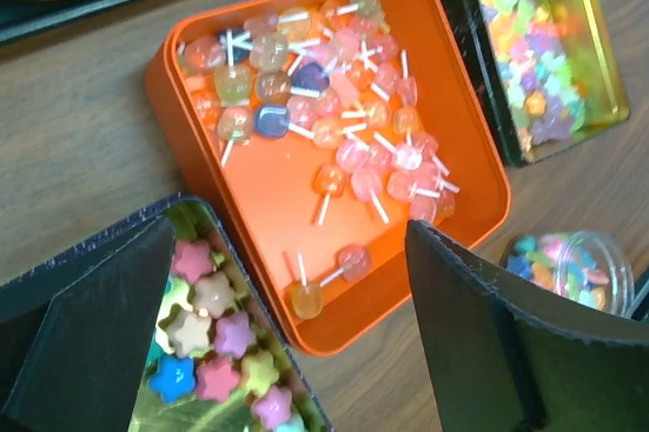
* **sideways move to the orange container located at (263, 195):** left by 2.2 cm
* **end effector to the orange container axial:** 8.9 cm
